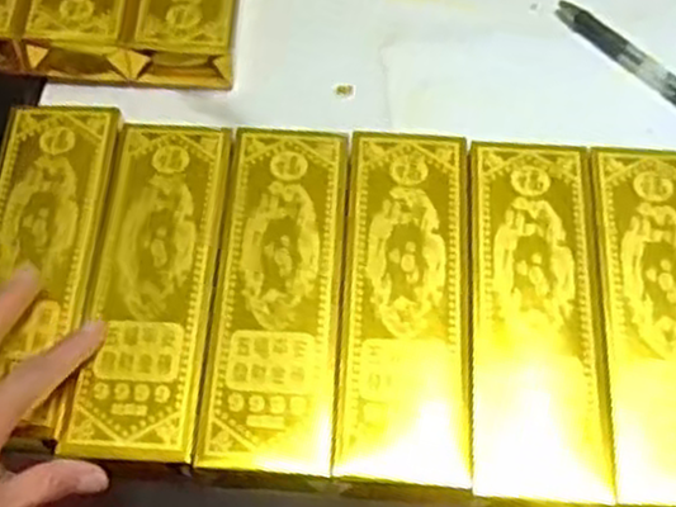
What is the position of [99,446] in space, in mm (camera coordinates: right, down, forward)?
(-115, 94, 474)

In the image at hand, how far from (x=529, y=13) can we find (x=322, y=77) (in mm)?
140

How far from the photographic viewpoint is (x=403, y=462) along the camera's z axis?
474 millimetres

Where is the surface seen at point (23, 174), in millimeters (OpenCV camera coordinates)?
(-175, -44, 543)

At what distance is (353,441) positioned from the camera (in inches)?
18.75

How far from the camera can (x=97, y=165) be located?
0.544 meters

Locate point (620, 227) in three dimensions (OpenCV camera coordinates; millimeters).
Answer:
(148, -14, 523)

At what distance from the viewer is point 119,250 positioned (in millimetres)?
520

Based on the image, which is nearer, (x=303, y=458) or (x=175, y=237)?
(x=303, y=458)

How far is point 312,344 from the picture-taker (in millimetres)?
498

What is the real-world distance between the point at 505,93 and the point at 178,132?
205 mm

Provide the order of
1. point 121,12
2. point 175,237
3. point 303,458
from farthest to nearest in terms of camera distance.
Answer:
point 121,12 → point 175,237 → point 303,458

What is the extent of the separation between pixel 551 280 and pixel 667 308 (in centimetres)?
5.8

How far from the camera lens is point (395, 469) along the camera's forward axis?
47.2cm

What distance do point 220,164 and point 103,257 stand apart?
83mm

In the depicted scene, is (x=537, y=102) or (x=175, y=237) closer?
(x=175, y=237)

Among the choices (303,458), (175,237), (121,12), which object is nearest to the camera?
(303,458)

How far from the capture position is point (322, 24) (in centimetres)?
63.0

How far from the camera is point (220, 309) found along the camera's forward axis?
1.661 ft

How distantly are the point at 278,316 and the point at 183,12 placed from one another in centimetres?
20.8

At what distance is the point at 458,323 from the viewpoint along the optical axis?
1.645 feet

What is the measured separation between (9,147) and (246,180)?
0.454ft
